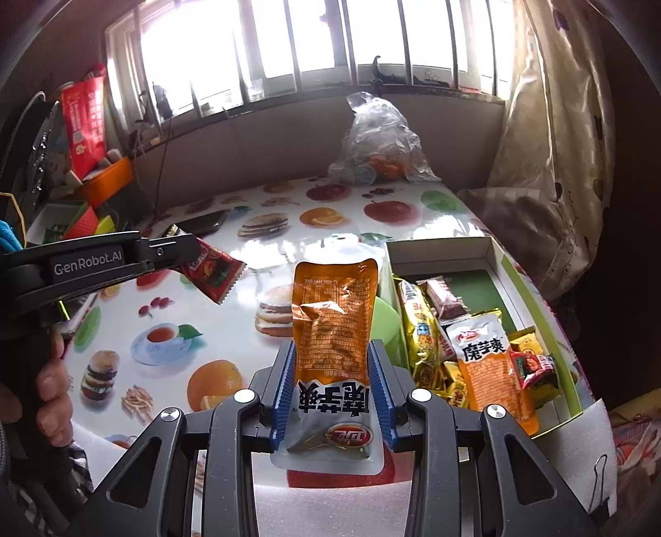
Measured in 3D, the distance from the orange pouch near (x=334, y=326) to the box near (x=488, y=248) is 26.6 cm.
From the viewpoint of this photo, the table near (x=231, y=331) is 26.8 cm away.
The distance of the point at (x=441, y=264) from the dark red sachet near (x=213, y=275) is about 25.9 cm.
The camera sees the orange pouch near (x=334, y=326) at a depth of 13.0 cm.
